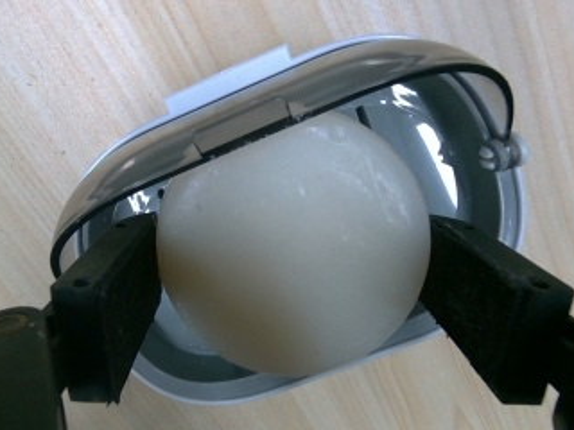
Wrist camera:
Q1. How far off is the spot at pixel (235, 18) from whoever took this picture? A rough figure will do. Reply in plain English.
A1. The camera sees the spot at pixel (235, 18) at a depth of 5 in.

Q2. Point to a peeled white egg.
A2. (293, 249)

